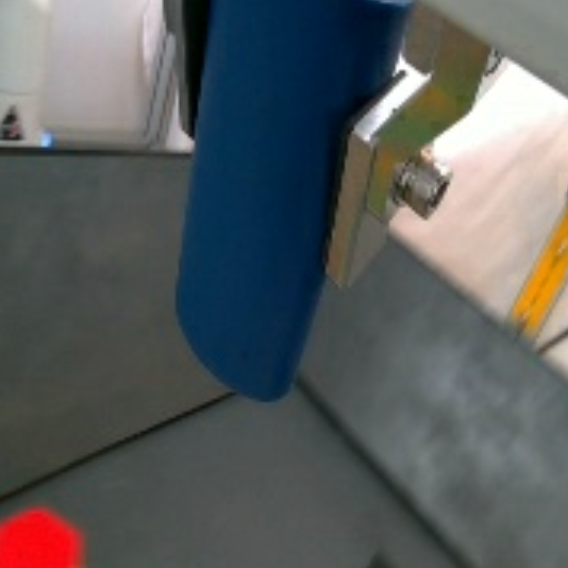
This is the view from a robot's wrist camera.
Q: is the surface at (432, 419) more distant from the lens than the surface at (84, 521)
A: Yes
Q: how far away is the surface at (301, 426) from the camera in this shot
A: 60 centimeters
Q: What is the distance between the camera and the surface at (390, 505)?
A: 57 centimeters
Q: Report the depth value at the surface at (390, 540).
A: 53 centimeters
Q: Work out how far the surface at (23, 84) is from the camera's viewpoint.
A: 54 centimeters
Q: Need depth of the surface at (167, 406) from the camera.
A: 50 centimeters
